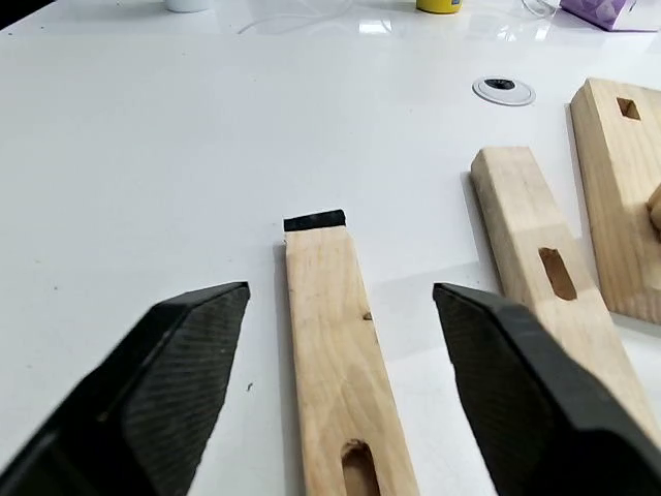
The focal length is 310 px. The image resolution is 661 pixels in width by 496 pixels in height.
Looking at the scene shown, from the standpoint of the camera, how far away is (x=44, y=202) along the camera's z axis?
20.2 cm

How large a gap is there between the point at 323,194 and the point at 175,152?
123mm

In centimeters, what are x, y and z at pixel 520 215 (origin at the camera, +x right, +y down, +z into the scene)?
(10.0, -3.0, 17.2)

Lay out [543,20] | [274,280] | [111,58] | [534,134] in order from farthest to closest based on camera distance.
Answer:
[543,20]
[111,58]
[534,134]
[274,280]

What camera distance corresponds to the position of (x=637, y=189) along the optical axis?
182mm

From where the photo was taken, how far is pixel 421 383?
138 millimetres

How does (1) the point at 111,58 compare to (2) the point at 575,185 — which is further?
(1) the point at 111,58

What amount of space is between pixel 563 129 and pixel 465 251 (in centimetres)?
17.9

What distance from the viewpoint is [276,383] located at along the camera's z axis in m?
0.136

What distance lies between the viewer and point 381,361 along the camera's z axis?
12.6 cm

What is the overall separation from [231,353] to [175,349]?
2.5cm

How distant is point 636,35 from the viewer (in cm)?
43.5

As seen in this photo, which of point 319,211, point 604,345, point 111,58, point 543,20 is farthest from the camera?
point 543,20

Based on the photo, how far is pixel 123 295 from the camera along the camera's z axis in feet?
0.533

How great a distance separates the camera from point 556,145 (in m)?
0.251

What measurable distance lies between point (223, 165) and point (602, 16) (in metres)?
0.588

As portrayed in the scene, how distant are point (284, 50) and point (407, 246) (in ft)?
1.036

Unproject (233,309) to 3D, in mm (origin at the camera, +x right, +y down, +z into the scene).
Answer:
(-29, 11, 87)

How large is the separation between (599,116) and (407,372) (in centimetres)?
24.6

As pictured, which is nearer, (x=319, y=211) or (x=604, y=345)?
(x=604, y=345)

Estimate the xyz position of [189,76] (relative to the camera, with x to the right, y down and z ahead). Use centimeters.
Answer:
(-14.9, -19.5, 31.6)

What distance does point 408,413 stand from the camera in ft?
0.428

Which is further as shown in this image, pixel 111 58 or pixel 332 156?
pixel 111 58
